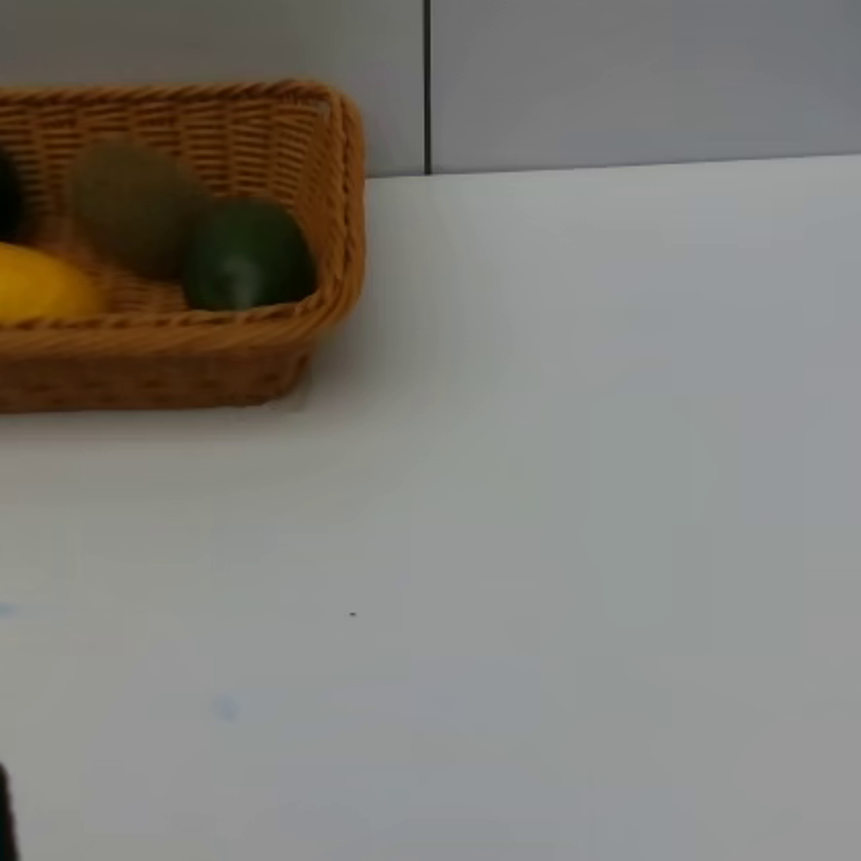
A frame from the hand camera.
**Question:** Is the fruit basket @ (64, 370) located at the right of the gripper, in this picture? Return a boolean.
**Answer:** False

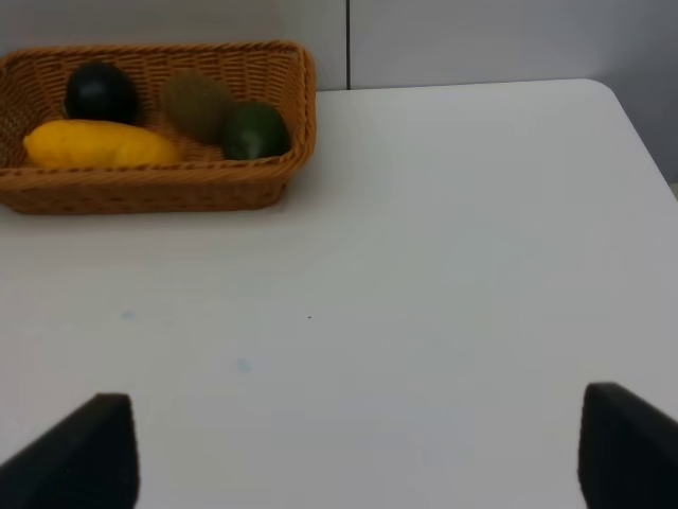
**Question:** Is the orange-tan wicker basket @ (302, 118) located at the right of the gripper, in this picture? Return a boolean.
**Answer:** False

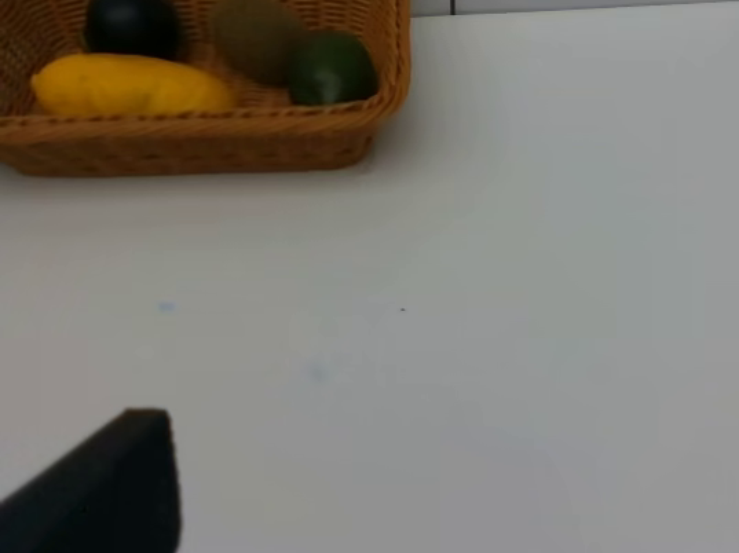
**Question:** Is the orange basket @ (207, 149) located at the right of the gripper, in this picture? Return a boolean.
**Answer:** False

